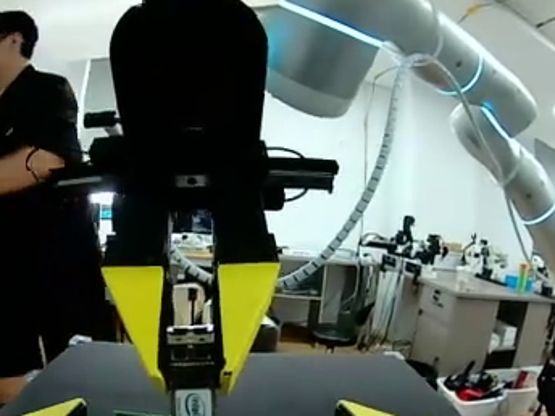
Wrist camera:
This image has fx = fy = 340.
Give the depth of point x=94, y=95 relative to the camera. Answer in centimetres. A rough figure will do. 289 cm
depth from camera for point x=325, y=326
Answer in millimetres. 2059 mm
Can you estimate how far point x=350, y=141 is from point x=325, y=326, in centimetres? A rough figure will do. 178 cm
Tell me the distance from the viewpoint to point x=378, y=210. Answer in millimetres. 3096 mm
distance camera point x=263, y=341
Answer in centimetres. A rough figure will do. 220 cm
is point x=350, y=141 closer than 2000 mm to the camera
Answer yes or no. no
